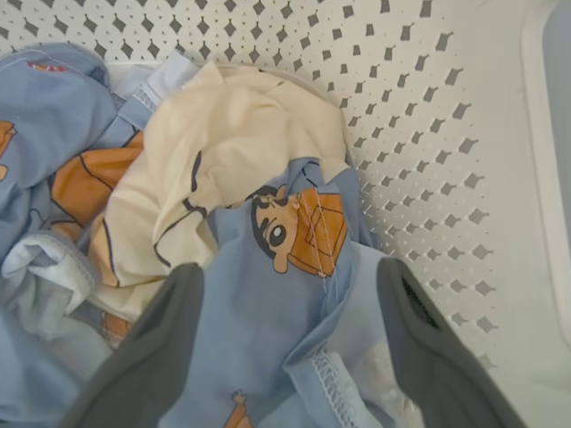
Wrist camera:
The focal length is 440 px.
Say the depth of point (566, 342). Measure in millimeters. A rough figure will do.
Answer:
Around 113 mm
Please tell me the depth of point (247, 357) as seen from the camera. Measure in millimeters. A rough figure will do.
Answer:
Around 159 mm
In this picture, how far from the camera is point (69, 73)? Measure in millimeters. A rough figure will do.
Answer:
Around 200 mm
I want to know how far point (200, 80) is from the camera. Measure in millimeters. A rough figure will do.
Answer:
Around 207 mm
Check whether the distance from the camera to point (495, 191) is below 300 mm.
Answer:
Yes
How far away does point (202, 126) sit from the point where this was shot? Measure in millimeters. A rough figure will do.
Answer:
Around 193 mm
